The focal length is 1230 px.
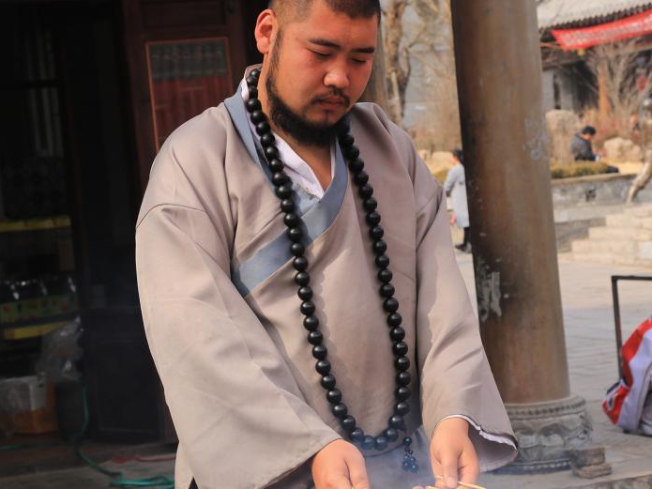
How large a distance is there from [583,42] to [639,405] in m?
24.7

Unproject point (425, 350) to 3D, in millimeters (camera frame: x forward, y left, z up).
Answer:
(2674, -216, -231)

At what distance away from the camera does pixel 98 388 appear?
7.65 metres

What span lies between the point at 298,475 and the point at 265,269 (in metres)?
0.43

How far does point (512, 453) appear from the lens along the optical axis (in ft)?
8.75

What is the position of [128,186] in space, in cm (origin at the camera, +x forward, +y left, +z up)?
(811, 129, 38)

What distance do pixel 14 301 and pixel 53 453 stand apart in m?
2.08

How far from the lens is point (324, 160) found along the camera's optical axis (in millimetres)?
2724

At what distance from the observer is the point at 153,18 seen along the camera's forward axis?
6899 mm

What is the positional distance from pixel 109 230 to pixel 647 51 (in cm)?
2532

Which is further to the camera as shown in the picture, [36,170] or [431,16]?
[431,16]

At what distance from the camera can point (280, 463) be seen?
2.35 meters

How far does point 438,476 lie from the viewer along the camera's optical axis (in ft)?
8.02

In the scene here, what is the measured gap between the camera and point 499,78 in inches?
227

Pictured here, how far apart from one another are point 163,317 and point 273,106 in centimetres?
52

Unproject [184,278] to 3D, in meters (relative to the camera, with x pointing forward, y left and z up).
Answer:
(2.45, 0.28, -0.07)

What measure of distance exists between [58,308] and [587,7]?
932 inches

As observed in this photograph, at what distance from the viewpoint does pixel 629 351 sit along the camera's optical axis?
6.92 m

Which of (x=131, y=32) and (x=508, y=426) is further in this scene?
(x=131, y=32)

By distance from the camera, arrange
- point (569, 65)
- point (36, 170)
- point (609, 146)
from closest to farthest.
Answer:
point (36, 170), point (609, 146), point (569, 65)

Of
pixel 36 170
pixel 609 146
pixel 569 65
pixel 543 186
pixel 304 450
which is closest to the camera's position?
pixel 304 450

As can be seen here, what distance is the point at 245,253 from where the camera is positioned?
256 cm

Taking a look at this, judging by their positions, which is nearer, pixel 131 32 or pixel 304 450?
pixel 304 450
